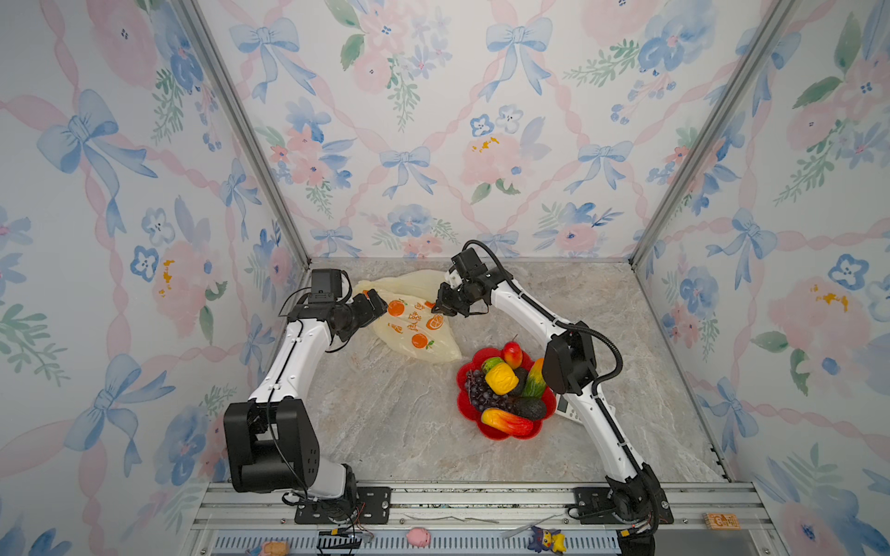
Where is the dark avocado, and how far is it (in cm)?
(532, 407), 82.9 cm
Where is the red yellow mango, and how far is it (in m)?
(501, 420), 0.810 m
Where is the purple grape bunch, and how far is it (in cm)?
(480, 393), 88.3 cm
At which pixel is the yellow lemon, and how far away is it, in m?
(502, 379), 0.833 m
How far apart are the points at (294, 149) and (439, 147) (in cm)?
40.5
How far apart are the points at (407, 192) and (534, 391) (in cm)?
69.5
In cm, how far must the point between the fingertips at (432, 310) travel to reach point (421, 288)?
9.6
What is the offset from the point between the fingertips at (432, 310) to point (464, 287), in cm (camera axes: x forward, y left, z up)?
-12.1, -8.6, 6.4
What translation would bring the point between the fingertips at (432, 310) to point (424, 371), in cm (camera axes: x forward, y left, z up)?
-3.2, 2.2, -16.9
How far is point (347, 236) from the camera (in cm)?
121.4
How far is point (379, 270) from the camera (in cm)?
121.6
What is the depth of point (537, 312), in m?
0.695
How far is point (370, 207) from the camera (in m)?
1.120
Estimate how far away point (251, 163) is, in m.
0.954
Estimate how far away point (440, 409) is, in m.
0.900
